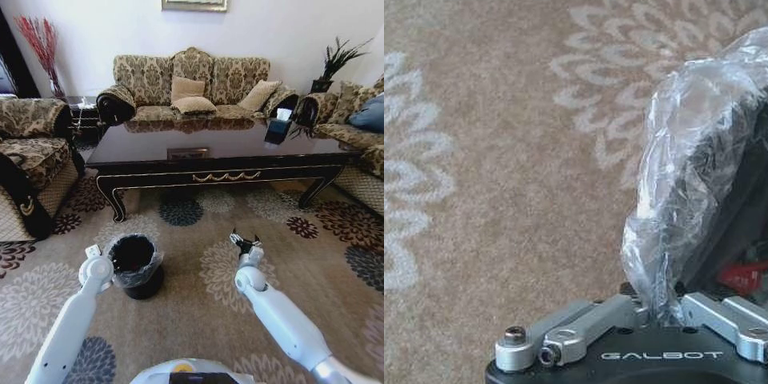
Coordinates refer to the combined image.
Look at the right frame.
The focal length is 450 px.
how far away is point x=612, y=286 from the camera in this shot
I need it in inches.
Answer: Maybe 17.3 in.
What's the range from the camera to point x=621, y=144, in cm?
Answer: 51.0 cm or so.
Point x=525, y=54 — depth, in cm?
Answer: Point x=525, y=54 sits about 57.1 cm away.
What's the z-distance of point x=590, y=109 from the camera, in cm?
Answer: 53.2 cm or so.
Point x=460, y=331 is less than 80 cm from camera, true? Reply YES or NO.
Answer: YES
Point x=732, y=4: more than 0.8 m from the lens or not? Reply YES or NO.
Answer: NO
